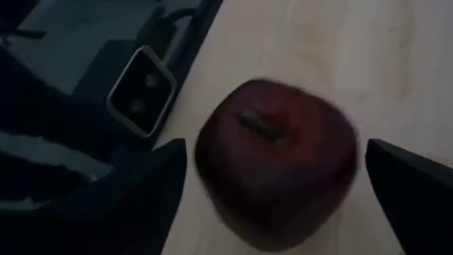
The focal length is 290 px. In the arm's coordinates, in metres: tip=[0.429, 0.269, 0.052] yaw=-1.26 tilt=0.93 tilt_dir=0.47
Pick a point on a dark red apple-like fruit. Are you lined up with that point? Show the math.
Dark red apple-like fruit: at (277, 144)
Spot straight below the gripper: (280, 150)
Offset right in the image ~ -0.001 m
Offset up in the image ~ -0.002 m
Image right, in the arm's axes = (cos(yaw), sin(yaw)) = (cos(-1.26), sin(-1.26)) = (0.306, -0.952)
Image up, in the arm's axes = (-sin(yaw), cos(yaw)) = (0.952, 0.306)
Move = offset right * image right + offset up * image up = -0.001 * (0.306, -0.952) + (-0.002) * (0.952, 0.306) = (-0.002, 0.000) m
Target = tip + move = (0.429, 0.269) + (-0.002, 0.000) = (0.427, 0.269) m
Length of the move = sqrt((-0.002)**2 + 0.000**2) = 0.002 m
Lined up (within 0.02 m)? 0.002 < 0.02, so yes
